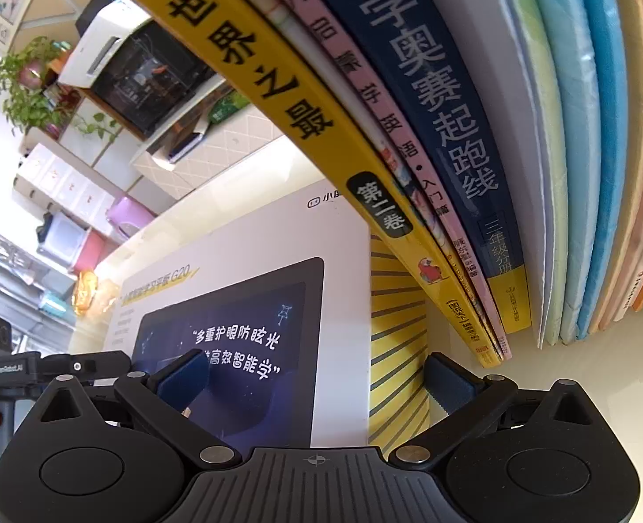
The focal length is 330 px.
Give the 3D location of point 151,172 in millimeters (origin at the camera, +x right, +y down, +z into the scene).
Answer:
(-724, -390, 1251)

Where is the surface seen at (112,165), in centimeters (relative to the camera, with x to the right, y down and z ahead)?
(-104.8, -50.3, 138.6)

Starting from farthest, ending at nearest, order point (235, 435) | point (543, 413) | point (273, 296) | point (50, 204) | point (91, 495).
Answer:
point (50, 204) → point (273, 296) → point (235, 435) → point (543, 413) → point (91, 495)

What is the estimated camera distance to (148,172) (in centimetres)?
124.6

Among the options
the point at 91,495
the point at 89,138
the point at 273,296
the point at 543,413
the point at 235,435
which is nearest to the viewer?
the point at 91,495

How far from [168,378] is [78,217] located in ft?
9.450

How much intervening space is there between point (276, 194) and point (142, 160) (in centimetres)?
118.0

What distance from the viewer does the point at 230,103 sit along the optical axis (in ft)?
3.561

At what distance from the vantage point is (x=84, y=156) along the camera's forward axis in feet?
4.309

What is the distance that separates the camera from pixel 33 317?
2401 millimetres

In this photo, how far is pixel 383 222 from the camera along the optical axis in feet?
0.267

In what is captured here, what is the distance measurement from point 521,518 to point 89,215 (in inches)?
118.55

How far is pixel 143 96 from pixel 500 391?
1.531 meters

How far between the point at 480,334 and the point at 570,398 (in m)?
0.058

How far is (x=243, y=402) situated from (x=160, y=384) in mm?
52

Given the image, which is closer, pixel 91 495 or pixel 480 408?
pixel 91 495

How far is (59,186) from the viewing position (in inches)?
79.47

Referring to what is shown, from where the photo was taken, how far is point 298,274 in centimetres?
13.9

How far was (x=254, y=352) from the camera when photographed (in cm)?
14.2

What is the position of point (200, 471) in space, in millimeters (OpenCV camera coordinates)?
(-24, 40, 52)

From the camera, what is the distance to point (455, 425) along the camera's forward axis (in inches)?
2.54

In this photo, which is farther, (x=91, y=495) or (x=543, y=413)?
(x=543, y=413)

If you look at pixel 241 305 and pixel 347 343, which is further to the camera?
pixel 241 305
